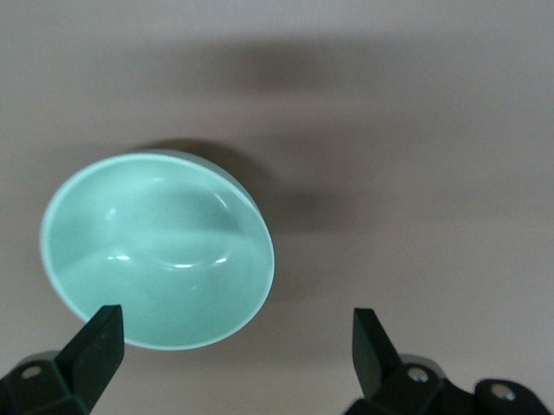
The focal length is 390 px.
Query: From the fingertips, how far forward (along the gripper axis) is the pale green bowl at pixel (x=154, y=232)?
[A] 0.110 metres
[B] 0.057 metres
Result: A
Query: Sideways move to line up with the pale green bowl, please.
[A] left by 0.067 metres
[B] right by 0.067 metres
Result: A
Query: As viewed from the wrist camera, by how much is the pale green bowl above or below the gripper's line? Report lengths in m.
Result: up by 0.006 metres
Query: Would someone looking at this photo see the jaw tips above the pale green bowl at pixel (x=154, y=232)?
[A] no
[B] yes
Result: A
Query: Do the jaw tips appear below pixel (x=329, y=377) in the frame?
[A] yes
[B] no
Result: B
